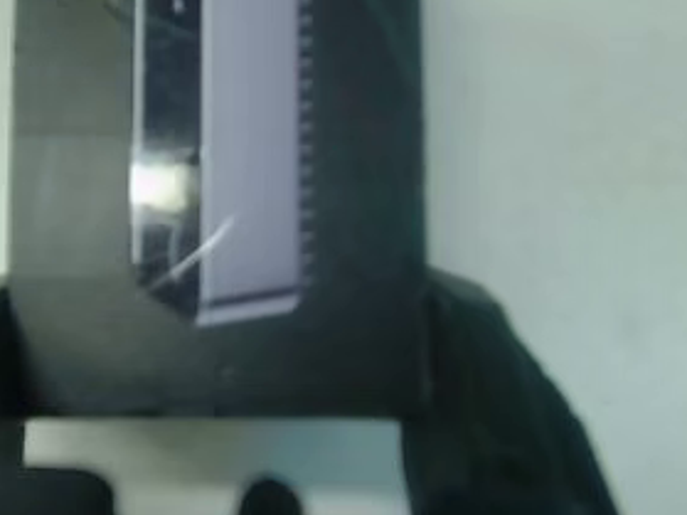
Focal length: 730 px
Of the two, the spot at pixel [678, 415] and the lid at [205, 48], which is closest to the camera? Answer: the lid at [205, 48]
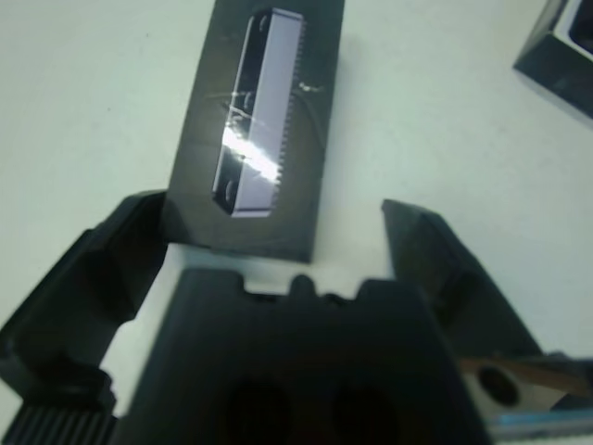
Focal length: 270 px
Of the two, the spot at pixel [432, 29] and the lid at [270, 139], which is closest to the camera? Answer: the lid at [270, 139]
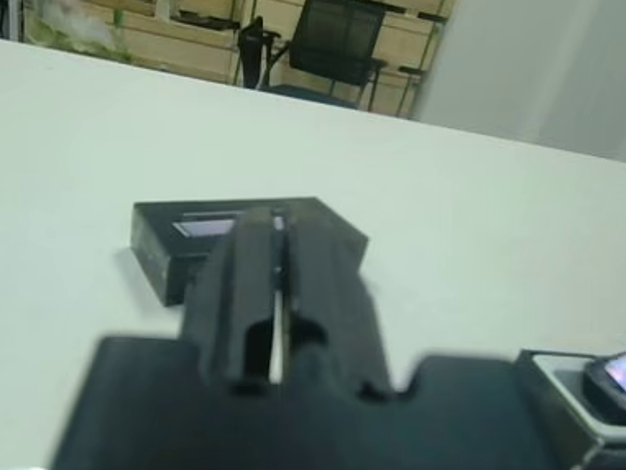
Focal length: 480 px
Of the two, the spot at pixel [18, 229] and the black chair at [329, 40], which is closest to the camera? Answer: the spot at pixel [18, 229]
